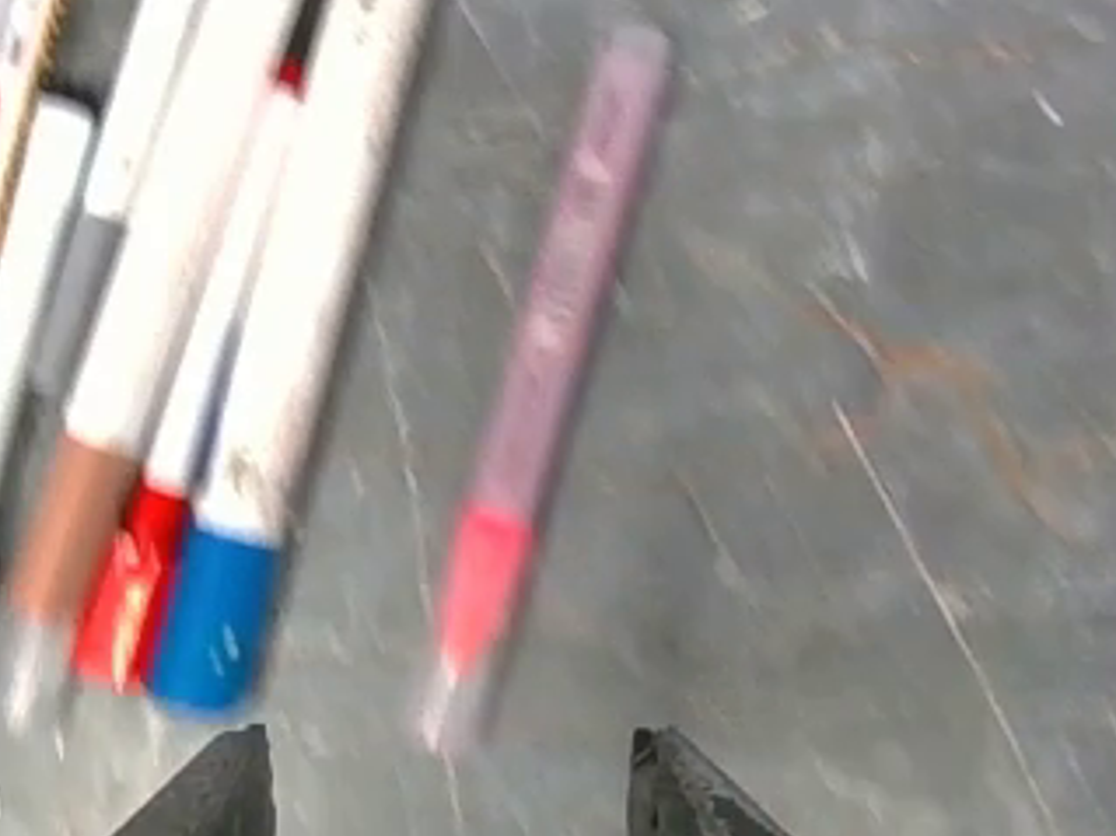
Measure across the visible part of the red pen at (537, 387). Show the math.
Physical size ≈ 12.2 cm
Endpoints: (434, 750), (642, 24)
Apparent size = √((642 − 434)² + (750 − 24)²) = 755 px
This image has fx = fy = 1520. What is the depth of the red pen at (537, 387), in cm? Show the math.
Depth = focal length × physical size / apparent size = 1520 × 12.2 / 755 = 24.6 cm
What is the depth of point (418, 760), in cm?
25.5
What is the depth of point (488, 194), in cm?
24.9
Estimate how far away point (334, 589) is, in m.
0.255
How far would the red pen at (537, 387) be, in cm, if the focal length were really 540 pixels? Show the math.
Depth = focal length × physical size / apparent size = 540 × 12.2 / 755 = 8.7 cm
